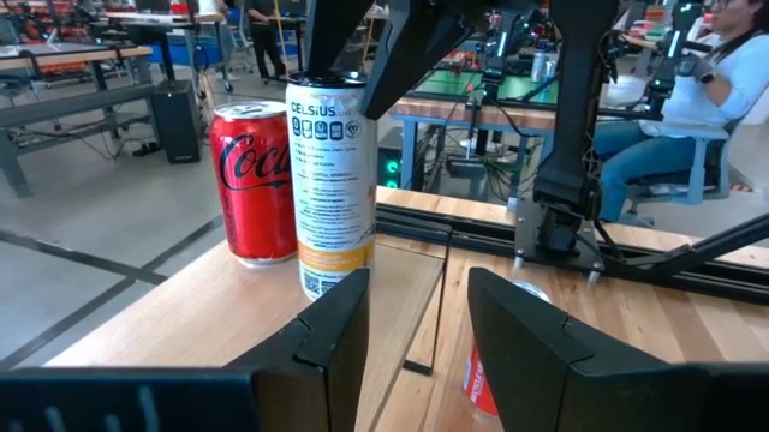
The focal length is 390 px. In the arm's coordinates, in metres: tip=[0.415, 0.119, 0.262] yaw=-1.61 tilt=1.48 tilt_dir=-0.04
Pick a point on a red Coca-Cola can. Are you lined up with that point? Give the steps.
Red Coca-Cola can: at (252, 180)
Going straight down, the gripper lands: below the image
Gap right in the image ≈ -0.111 m
Gap up in the image ≈ 0.183 m
Image right, in the arm's axes = (cos(yaw), sin(yaw)) = (cos(-1.61), sin(-1.61)) = (-0.039, -0.999)
Image up, in the arm's axes = (-sin(yaw), cos(yaw)) = (0.999, -0.039)
Move = gap right × image right + gap up × image up = -0.111 × (-0.039, -0.999) + 0.183 × (0.999, -0.039) = (0.187, 0.104) m
New position = tip + move = (0.415, 0.119) + (0.187, 0.104) = (0.602, 0.223) m
Length of the move = √(0.187² + 0.104²) = 0.214 m
Lined up (within 0.02 m)? 0.214 ≥ 0.02, so no
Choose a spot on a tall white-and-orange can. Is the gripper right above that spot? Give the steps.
Tall white-and-orange can: at (327, 180)
Going straight down, the gripper lands: below the image
Gap right in the image ≈ -0.046 m
Gap up in the image ≈ 0.127 m
Image right, in the arm's axes = (cos(yaw), sin(yaw)) = (cos(-1.61), sin(-1.61)) = (-0.039, -0.999)
Image up, in the arm's axes = (-sin(yaw), cos(yaw)) = (0.999, -0.039)
Move = gap right × image right + gap up × image up = -0.046 × (-0.039, -0.999) + 0.127 × (0.999, -0.039) = (0.129, 0.041) m
New position = tip + move = (0.415, 0.119) + (0.129, 0.041) = (0.544, 0.160) m
Length of the move = √(0.129² + 0.041²) = 0.135 m
Lined up (within 0.02 m)? 0.135 ≥ 0.02, so no
